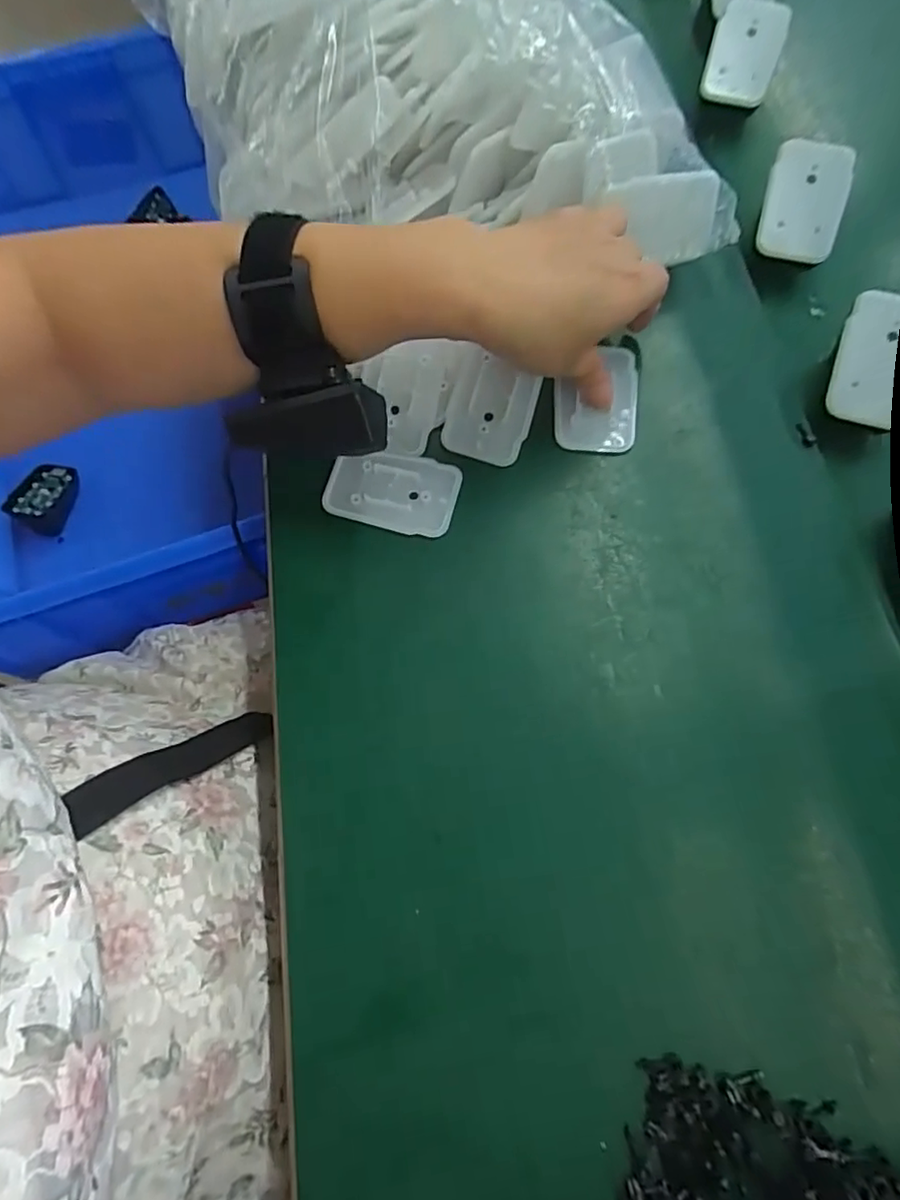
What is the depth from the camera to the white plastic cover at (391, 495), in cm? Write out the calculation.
Edges: (330, 475), (454, 508)
Real span across the view ≈ 6.9 cm
Apparent span = √((454 - 330)² + (508 - 475)²) = 128 px
Focal length ≈ 610 px
Distance from the camera = focal length · real span / apparent span = 610 · 6.9 / 128 = 32.9 cm
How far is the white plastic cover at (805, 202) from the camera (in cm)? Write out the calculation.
Edges: (818, 142), (792, 263)
Real span across the view ≈ 7.1 cm
Apparent span = √((818 - 792)² + (263 - 142)²) = 124 px
Distance from the camera = focal length · real span / apparent span = 610 · 7.1 / 124 = 34.9 cm
